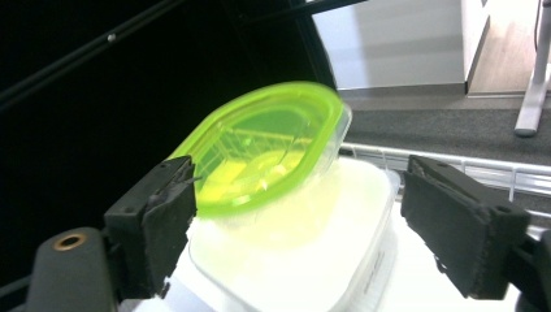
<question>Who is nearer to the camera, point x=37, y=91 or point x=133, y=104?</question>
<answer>point x=37, y=91</answer>
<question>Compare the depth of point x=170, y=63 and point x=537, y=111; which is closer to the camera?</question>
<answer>point x=170, y=63</answer>
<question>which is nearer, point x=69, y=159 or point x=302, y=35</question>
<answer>point x=69, y=159</answer>
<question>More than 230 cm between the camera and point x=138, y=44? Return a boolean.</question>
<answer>false</answer>
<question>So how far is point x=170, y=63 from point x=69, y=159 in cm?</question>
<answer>roughly 46.9 cm</answer>
